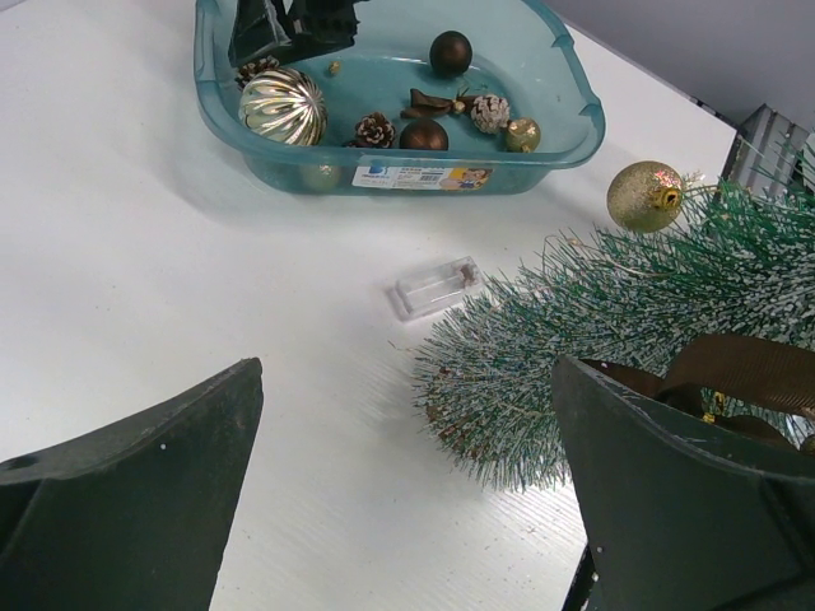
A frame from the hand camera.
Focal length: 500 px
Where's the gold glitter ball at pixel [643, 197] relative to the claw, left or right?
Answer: Right
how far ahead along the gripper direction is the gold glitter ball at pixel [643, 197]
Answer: 0.126m
